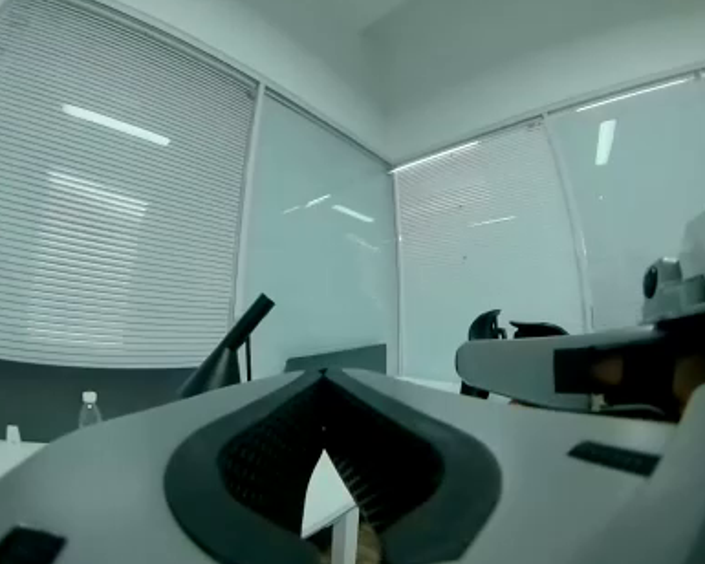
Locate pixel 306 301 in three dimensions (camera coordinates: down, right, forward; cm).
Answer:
(9.6, -21.8, 132.5)

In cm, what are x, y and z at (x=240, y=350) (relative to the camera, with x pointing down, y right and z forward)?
(28.0, -42.9, 103.0)

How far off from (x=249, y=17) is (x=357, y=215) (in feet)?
4.470

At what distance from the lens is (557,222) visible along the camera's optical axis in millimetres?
1388

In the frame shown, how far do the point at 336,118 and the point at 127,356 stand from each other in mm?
1670

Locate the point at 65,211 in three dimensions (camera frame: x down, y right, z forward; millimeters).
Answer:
(-184, -878, 564)

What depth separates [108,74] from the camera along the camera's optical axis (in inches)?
23.59

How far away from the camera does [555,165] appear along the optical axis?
1.372 m

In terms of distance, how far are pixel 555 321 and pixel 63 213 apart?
7.230 ft

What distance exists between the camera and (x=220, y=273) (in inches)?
39.48

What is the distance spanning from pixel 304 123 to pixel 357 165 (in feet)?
1.580

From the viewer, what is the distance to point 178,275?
2.863 ft

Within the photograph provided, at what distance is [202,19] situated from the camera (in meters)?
0.840

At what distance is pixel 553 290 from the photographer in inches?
55.18

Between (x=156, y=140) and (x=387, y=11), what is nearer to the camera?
(x=156, y=140)

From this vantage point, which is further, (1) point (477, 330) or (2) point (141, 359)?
(1) point (477, 330)

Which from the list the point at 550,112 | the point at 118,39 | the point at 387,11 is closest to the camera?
the point at 118,39

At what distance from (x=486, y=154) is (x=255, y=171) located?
1.448 metres

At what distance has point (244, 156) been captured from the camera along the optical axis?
42.68 inches

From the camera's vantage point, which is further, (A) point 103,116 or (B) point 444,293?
(B) point 444,293

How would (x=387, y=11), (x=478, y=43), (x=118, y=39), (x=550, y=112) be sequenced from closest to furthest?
(x=118, y=39), (x=550, y=112), (x=478, y=43), (x=387, y=11)

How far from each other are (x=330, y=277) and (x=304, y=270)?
180 mm

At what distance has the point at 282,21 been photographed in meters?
1.231
